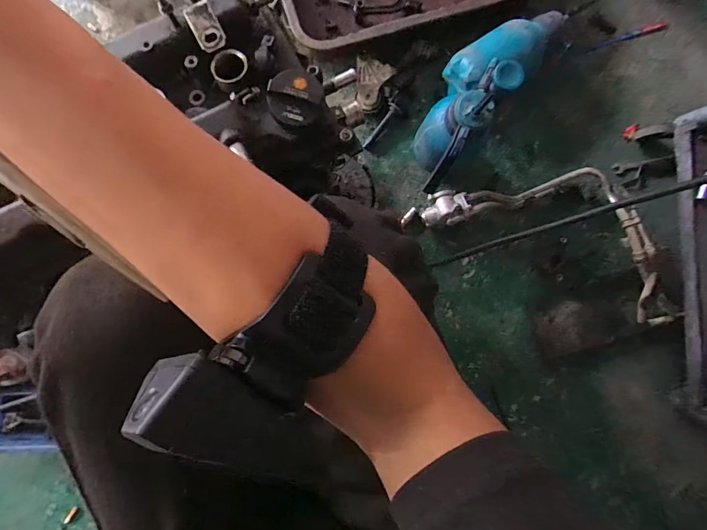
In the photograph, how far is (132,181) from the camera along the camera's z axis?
130 mm

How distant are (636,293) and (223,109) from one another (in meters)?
1.044

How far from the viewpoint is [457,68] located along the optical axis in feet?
2.890

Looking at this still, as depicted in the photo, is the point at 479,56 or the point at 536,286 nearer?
the point at 479,56

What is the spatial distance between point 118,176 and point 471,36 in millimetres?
1026

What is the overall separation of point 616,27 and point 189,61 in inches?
43.26

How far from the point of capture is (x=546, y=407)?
1.026m

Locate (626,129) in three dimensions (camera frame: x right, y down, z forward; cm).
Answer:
(68.9, -34.2, 101.6)

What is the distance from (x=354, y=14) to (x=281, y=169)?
0.766 meters

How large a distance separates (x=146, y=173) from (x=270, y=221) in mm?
42

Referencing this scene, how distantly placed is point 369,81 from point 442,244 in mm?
433

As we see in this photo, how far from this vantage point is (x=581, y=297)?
110.7 cm

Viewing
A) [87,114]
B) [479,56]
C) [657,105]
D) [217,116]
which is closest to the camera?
[87,114]

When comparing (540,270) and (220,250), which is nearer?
(220,250)

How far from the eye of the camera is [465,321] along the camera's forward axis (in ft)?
3.485

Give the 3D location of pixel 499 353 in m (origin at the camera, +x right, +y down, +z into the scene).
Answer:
(0.399, 0.242, 1.102)

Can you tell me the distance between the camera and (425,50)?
0.963m

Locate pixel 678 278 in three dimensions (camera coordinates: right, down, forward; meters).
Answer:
(0.786, 0.032, 0.975)

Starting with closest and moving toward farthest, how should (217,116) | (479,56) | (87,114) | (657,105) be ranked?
1. (87,114)
2. (217,116)
3. (479,56)
4. (657,105)

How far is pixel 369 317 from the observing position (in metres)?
0.155

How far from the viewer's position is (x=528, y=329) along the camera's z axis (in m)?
1.061

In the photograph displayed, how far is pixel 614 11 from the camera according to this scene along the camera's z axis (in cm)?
100.8

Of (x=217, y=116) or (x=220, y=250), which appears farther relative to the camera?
(x=217, y=116)
